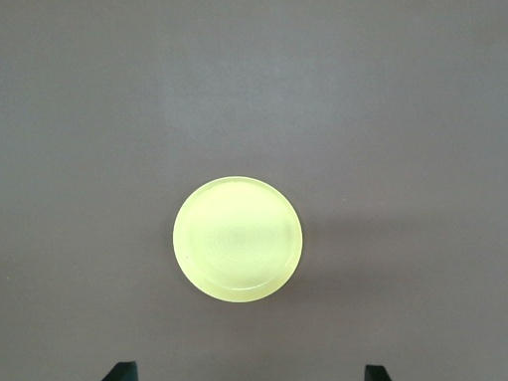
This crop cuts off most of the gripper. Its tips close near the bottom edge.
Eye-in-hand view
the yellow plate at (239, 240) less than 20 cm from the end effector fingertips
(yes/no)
no
